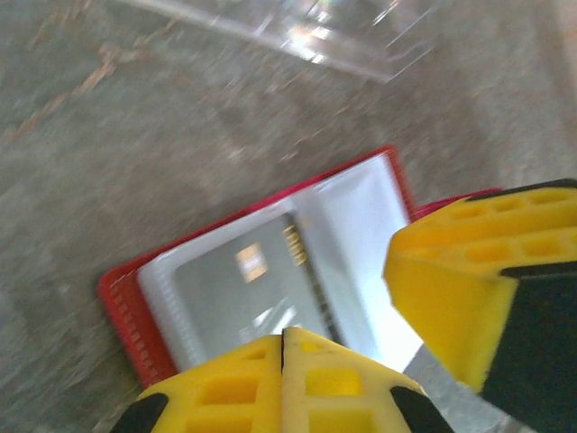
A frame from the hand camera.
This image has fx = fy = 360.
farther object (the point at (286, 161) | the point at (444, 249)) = point at (286, 161)
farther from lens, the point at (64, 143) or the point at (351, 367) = point at (64, 143)
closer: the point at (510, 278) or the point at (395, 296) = point at (510, 278)
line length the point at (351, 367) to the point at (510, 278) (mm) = 42
